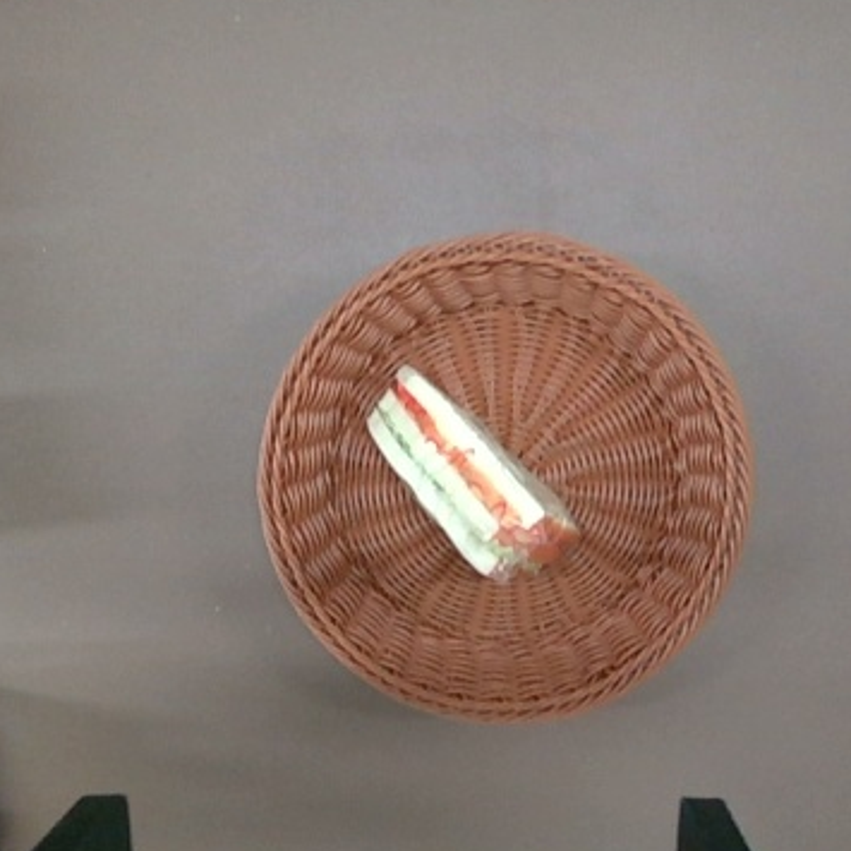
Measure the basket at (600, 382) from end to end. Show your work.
Real size ≈ 29.2 cm
Opposite edges: (332, 651), (678, 305)
Size in pixels = sqrt((678 - 332)^2 + (651 - 305)^2) = 489 px
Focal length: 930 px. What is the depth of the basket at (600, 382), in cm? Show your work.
Depth = focal length * real size / size in pixels = 930 * 29.2 / 489 = 55.5 cm
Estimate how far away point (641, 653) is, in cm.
57.4
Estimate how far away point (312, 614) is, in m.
0.57
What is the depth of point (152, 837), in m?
0.65
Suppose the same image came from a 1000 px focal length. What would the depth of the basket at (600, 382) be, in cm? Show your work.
Depth = focal length * real size / size in pixels = 1000 * 29.2 / 489 = 59.7 cm
